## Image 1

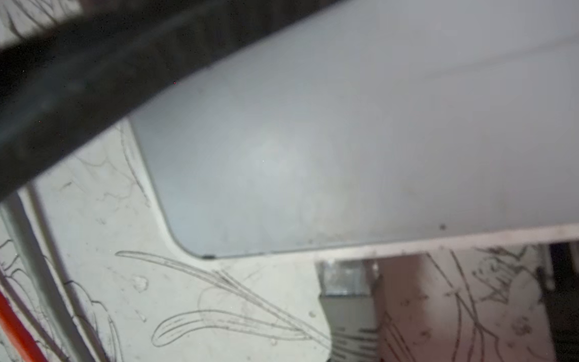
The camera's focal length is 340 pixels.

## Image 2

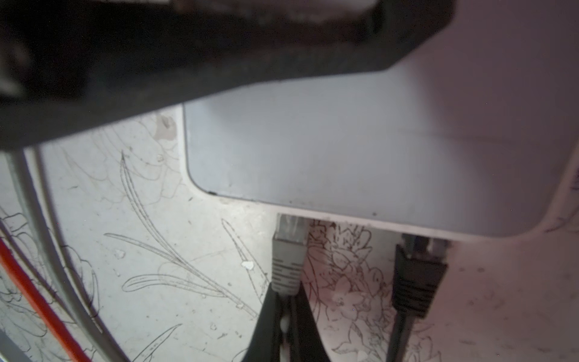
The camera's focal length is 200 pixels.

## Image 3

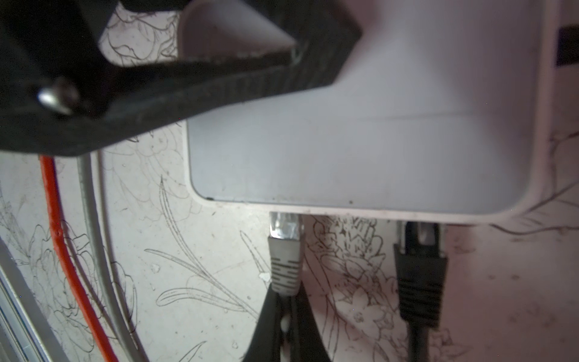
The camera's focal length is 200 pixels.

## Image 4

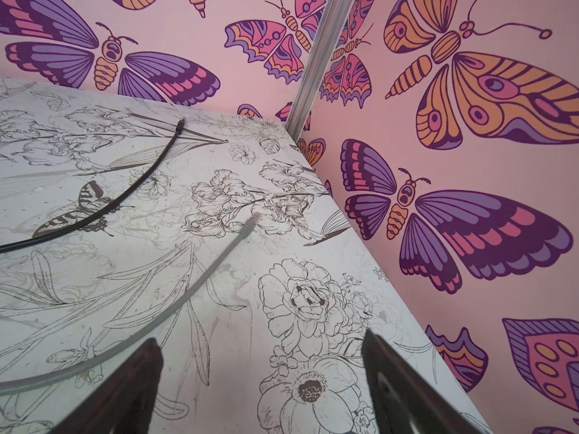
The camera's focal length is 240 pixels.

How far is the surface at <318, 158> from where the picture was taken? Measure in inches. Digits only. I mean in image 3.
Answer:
2.4
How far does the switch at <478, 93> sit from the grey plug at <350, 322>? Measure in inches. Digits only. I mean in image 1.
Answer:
2.1
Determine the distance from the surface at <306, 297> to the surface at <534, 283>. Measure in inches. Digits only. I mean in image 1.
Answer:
2.3
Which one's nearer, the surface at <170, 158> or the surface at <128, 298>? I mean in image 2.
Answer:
surface at <170, 158>
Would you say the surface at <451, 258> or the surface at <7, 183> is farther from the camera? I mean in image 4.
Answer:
surface at <451, 258>
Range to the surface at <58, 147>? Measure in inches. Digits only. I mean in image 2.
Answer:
4.0
